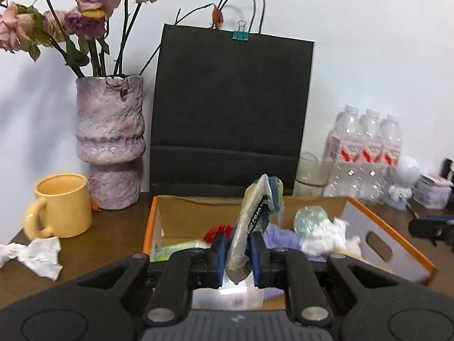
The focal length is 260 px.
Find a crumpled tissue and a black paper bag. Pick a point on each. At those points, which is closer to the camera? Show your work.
Crumpled tissue: at (30, 253), depth ≈ 26.3 cm
Black paper bag: at (230, 114), depth ≈ 41.7 cm
Comparison: 26.3 < 41.7
Closer: crumpled tissue
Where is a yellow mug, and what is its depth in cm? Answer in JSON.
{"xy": [61, 205], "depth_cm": 32.3}
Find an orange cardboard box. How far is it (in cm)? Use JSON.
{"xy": [395, 243], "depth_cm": 31.8}
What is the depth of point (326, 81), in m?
0.528
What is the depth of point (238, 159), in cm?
44.1
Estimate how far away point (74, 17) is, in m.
0.240
